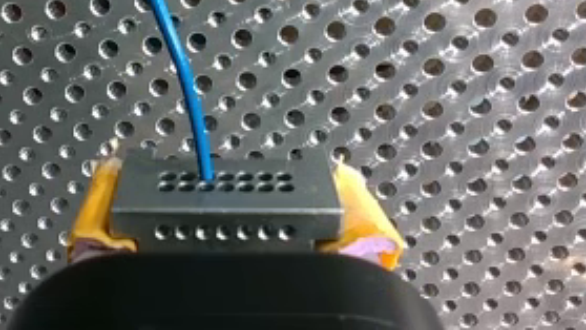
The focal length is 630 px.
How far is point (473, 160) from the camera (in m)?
0.29
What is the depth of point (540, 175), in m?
0.29
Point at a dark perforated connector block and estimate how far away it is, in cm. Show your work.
Pixel: (267, 209)
Edges: (114, 201), (337, 201)
Apparent size = 337 - 114 = 223 px
Physical size: about 4.0 cm
Depth = focal length * physical size / apparent size = 630 * 4.0 / 223 = 11.3 cm
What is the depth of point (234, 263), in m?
0.08
